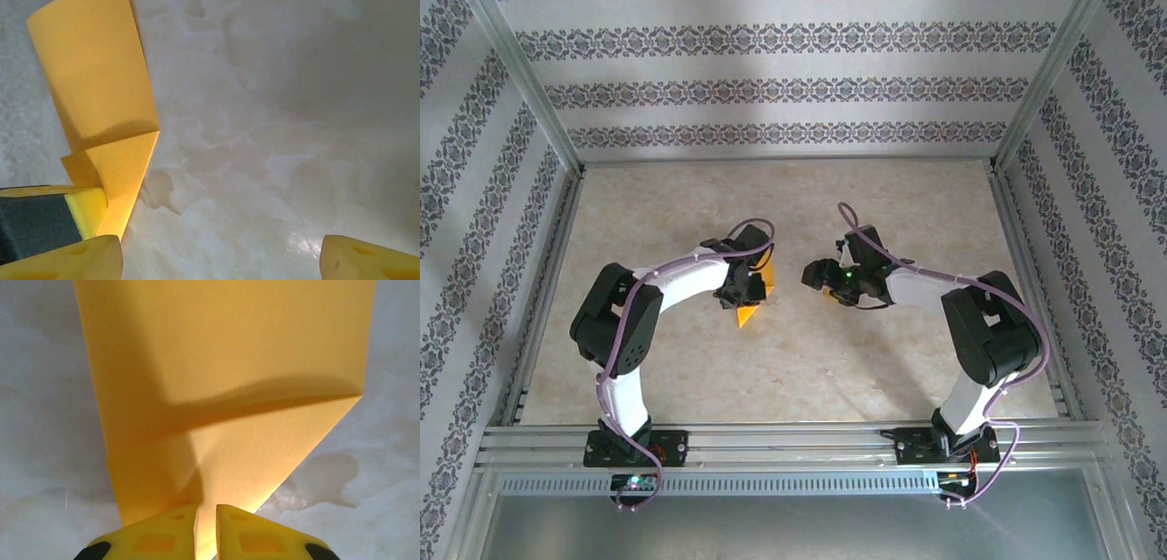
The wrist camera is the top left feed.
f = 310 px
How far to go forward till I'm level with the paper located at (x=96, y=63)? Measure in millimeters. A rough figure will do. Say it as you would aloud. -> One hundred forty-four millimetres.
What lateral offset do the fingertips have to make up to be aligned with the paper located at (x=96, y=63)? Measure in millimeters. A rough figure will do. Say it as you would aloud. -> Eighty-six millimetres to the left.
